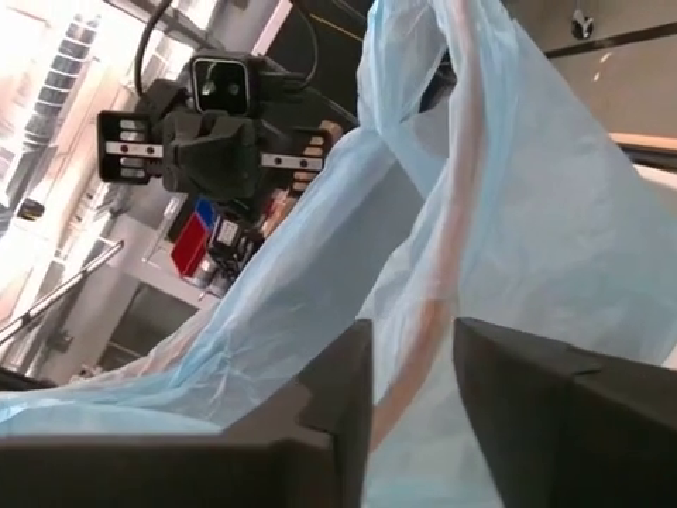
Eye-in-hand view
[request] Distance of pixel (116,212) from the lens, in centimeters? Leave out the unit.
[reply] 480.6
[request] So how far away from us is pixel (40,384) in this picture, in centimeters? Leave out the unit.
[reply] 68.0
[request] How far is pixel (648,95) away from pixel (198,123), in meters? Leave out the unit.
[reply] 2.156
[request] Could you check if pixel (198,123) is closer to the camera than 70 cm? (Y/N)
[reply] Y
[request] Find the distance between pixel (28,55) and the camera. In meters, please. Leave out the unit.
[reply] 3.487
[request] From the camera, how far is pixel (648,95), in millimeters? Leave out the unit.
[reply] 1856
